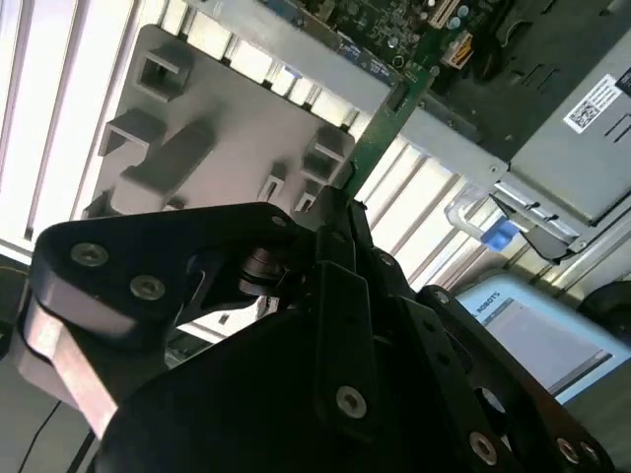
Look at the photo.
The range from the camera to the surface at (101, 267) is 7 centimetres.
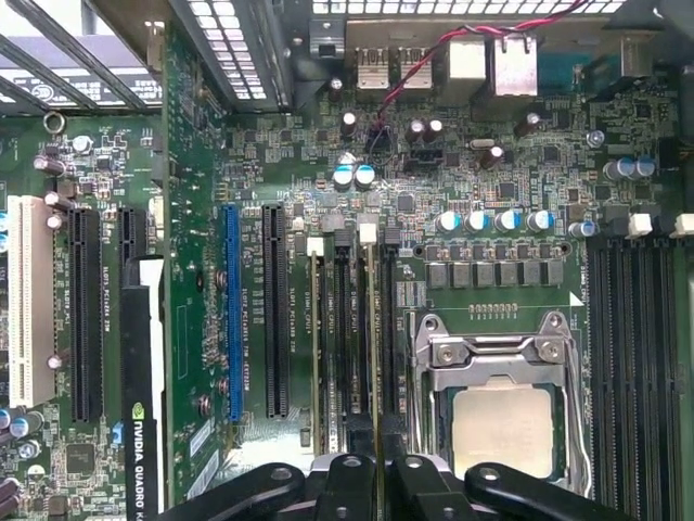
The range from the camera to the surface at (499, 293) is 19 centimetres.
